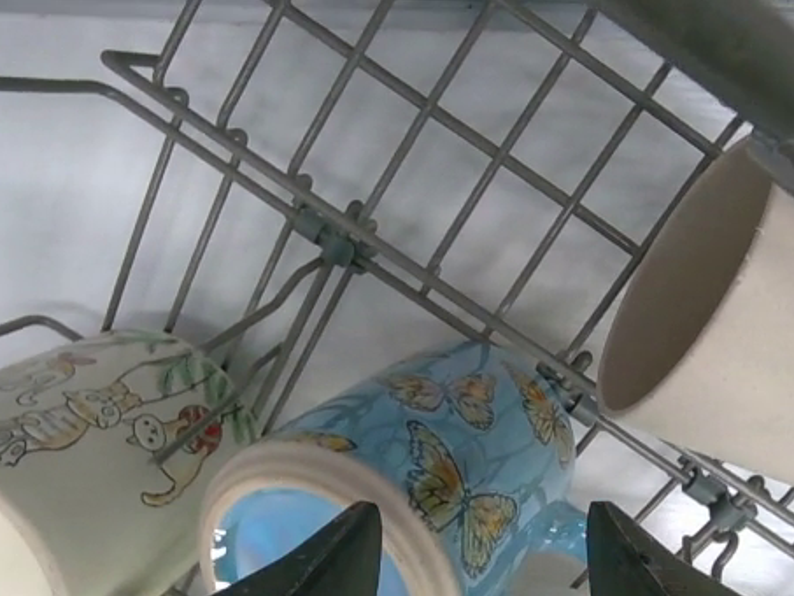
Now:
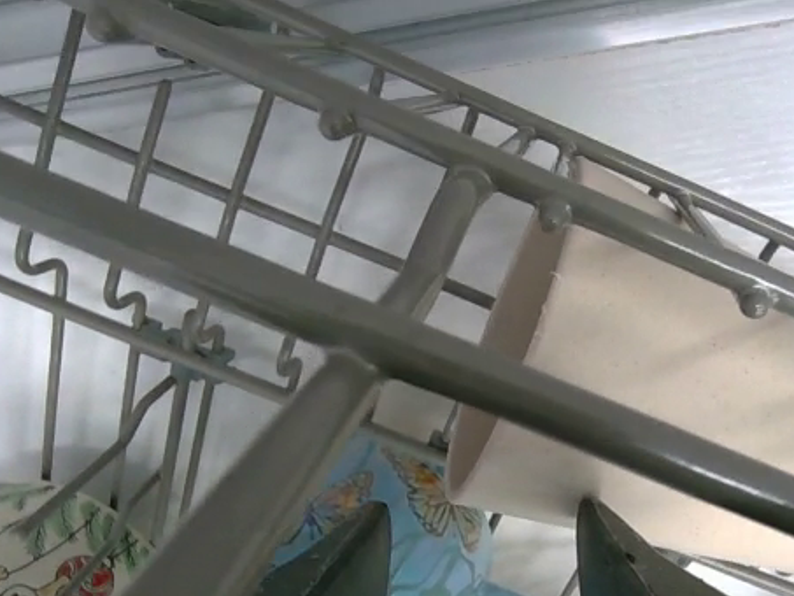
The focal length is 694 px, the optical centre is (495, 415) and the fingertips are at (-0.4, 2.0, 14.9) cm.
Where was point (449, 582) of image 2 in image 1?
[546, 487]
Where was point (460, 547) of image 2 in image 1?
[556, 461]
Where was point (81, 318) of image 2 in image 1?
[251, 187]
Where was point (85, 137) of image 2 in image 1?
[312, 23]
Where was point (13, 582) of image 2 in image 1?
[145, 411]
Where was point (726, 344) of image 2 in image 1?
out of view
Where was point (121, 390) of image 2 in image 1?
[261, 266]
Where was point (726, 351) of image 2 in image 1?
out of view
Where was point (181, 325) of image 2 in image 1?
[344, 211]
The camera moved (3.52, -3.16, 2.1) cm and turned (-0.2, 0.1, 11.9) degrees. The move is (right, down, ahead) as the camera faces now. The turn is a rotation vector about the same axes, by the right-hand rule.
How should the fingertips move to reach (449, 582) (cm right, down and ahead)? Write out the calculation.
Same point in image 1: (546, 487)
Lens distortion: small
Corrected for the turn = (546, 487) rotated by (0.2, -0.1, -11.9) degrees = (558, 473)
Shift in x = 558 − 449 = 109 px
Pixels from centre = 558 − 495 = 63 px
Depth = (focal length × move right − pixels from centre × move ahead) / shift = (694 × 3.52 − 63 × 2.1) / 109 = (2442.88 − 132.3) / 109 = 2310.58 / 109 = 21.2 cm
Right of the camera = (x − centre x) × depth / focal length = (449 − 495) × 21.2 / 694 = -1.4 cm
Down from the camera = (y − centre y) × depth / focal length = (582 − 415) × 21.2 / 694 = 5.1 cm
Offset = (right, down, depth) − fingertips = (-1.4, 5.1, 21.2) − (-0.4, 2.0, 14.9) = (-1.0, 3.1, 6.3) cm
Between the fingers? no
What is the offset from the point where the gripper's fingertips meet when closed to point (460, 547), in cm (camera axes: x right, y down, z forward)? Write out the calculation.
Same point in image 1: (556, 461)
Lens distortion: small
Corrected for the turn = (556, 461) rotated by (0.2, -0.1, -11.9) degrees = (563, 445)
Shift in x = 563 − 460 = 103 px
Pixels from centre = 563 − 495 = 68 px
Depth = (focal length × move right − pixels from centre × move ahead) / shift = (694 × 3.52 − 68 × 2.1) / 103 = (2442.88 − 142.8) / 103 = 2300.08 / 103 = 22.3 cm
Right of the camera = (x − centre x) × depth / focal length = (460 − 495) × 22.3 / 694 = -1.1 cm
Down from the camera = (y − centre y) × depth / focal length = (547 − 415) × 22.3 / 694 = 4.2 cm
Offset = (right, down, depth) − fingertips = (-1.1, 4.2, 22.3) − (-0.4, 2.0, 14.9) = (-0.7, 2.2, 7.4) cm
Between the fingers? no
